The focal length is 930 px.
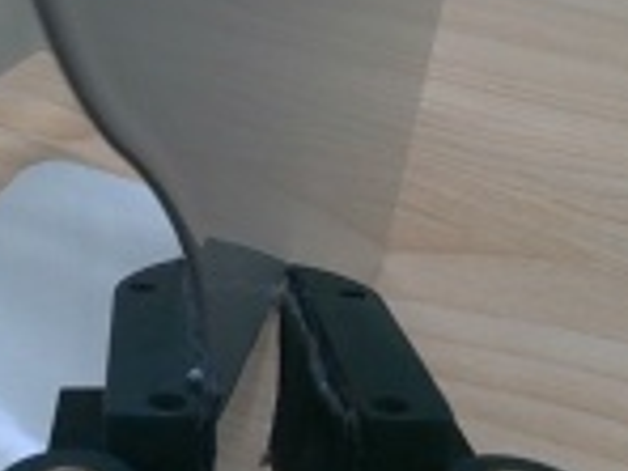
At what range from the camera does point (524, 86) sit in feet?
0.919

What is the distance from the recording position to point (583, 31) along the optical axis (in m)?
0.312

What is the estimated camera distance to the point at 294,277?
0.113 m

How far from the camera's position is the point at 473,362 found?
0.189 meters

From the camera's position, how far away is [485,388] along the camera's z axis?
184mm

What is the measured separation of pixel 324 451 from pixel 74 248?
13.1 centimetres

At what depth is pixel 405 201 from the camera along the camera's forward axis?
22.9 centimetres

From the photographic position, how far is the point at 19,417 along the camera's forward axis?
162 millimetres

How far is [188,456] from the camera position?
0.250 feet

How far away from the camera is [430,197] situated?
233 millimetres

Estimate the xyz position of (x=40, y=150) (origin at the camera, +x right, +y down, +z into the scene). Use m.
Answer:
(-0.070, -0.022, 0.229)

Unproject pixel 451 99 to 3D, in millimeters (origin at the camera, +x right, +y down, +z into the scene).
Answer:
(37, -37, 270)

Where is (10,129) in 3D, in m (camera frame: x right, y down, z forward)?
(-0.079, -0.028, 0.235)
